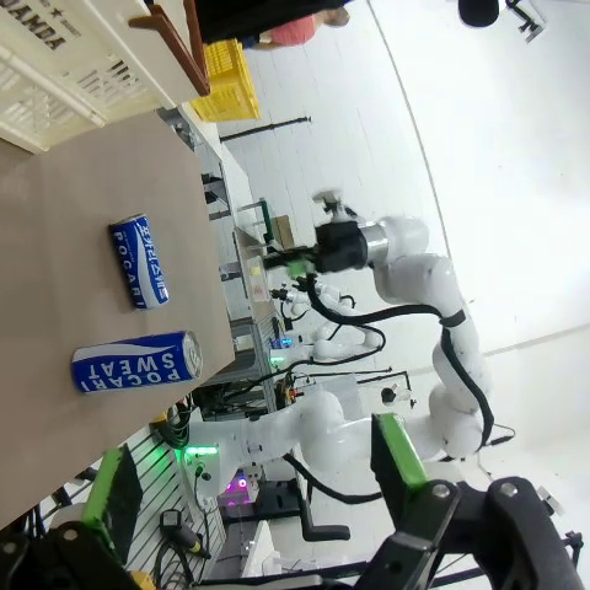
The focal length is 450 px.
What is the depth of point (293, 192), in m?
4.358
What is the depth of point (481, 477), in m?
3.838
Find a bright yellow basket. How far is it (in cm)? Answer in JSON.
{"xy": [231, 101], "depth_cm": 130.7}
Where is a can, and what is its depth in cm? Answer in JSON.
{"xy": [157, 359], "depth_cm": 43.0}
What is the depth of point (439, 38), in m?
3.742
